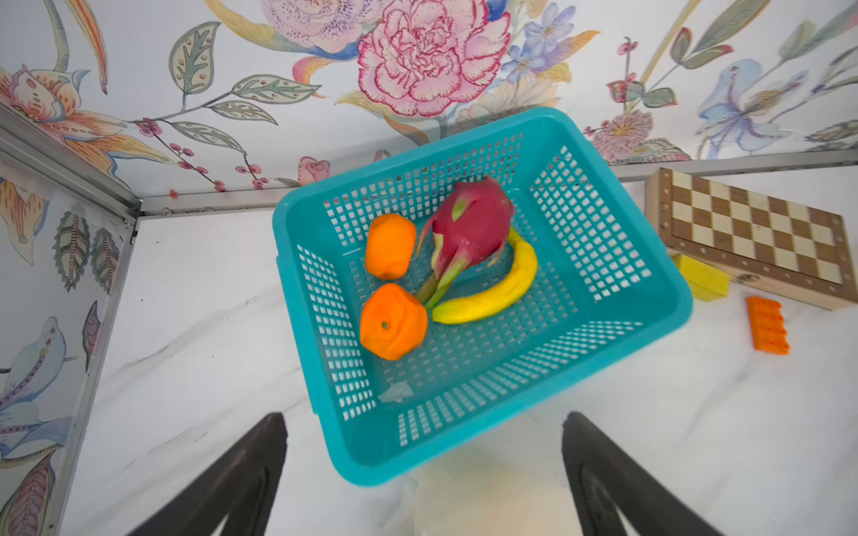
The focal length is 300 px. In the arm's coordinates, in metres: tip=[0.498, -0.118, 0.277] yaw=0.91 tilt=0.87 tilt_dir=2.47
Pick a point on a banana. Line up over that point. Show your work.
Banana: at (475, 307)
Where the gripper would land: (418, 408)
Offset right in the image ≈ 0.066 m
Offset up in the image ≈ 0.098 m
Image right, in the arm's axes = (cos(yaw), sin(yaw)) = (cos(0.91), sin(0.91)) = (0.614, 0.790)
Image up, in the arm's axes = (-sin(yaw), cos(yaw)) = (-0.790, 0.614)
Move = offset right · image right + offset up · image up = 0.066 · (0.614, 0.790) + 0.098 · (-0.790, 0.614) = (-0.037, 0.112) m
Target = tip + move = (0.498, -0.118) + (-0.037, 0.112) = (0.461, -0.006) m
Distance to move = √((-0.037)² + 0.112²) = 0.118 m
Already lined up (within 0.02 m)? 0.118 ≥ 0.02, so no
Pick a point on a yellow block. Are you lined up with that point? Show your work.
Yellow block: at (707, 280)
Where the gripper would land: (418, 408)
Offset right in the image ≈ 0.356 m
Offset up in the image ≈ 0.131 m
Image right, in the arm's axes = (cos(yaw), sin(yaw)) = (cos(0.91), sin(0.91)) = (0.614, 0.790)
Image up, in the arm's axes = (-sin(yaw), cos(yaw)) = (-0.790, 0.614)
Move = offset right · image right + offset up · image up = 0.356 · (0.614, 0.790) + 0.131 · (-0.790, 0.614) = (0.115, 0.362) m
Target = tip + move = (0.498, -0.118) + (0.115, 0.362) = (0.613, 0.244) m
Distance to move = √(0.115² + 0.362²) = 0.380 m
Lined up (within 0.02 m)? 0.380 ≥ 0.02, so no
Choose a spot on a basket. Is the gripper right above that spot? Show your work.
Basket: at (606, 298)
Where the gripper would land: (418, 408)
Offset right in the image ≈ 0.223 m
Offset up in the image ≈ 0.109 m
Image right, in the arm's axes = (cos(yaw), sin(yaw)) = (cos(0.91), sin(0.91)) = (0.614, 0.790)
Image up, in the arm's axes = (-sin(yaw), cos(yaw)) = (-0.790, 0.614)
Move = offset right · image right + offset up · image up = 0.223 · (0.614, 0.790) + 0.109 · (-0.790, 0.614) = (0.051, 0.243) m
Target = tip + move = (0.498, -0.118) + (0.051, 0.243) = (0.549, 0.125) m
Distance to move = √(0.051² + 0.243²) = 0.248 m
Lined up (within 0.02 m)? 0.248 ≥ 0.02, so no
